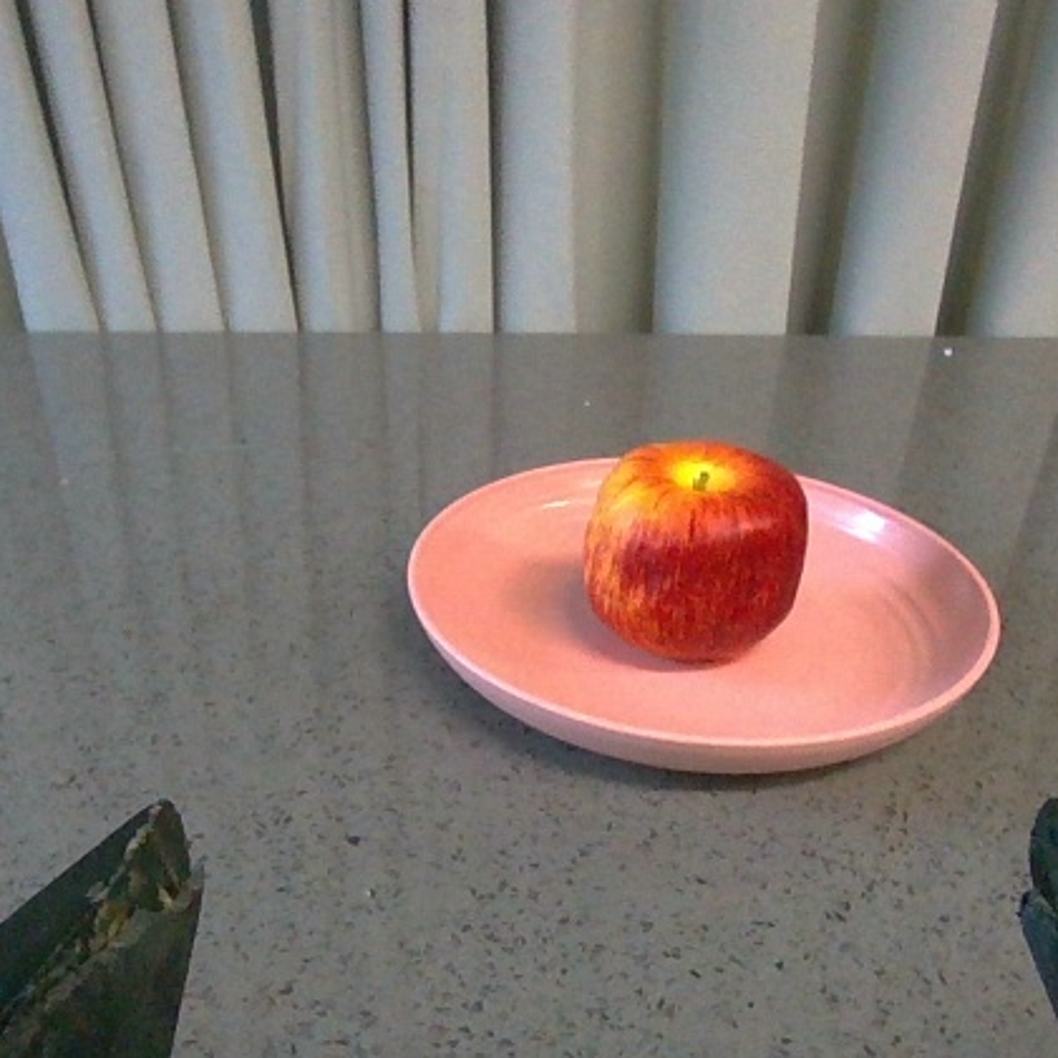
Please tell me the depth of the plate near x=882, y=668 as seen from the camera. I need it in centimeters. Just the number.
32.9
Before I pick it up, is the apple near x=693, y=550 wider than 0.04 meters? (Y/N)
Y
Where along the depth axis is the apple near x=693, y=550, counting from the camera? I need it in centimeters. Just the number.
29.5
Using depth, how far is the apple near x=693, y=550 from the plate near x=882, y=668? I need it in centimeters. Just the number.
8.5
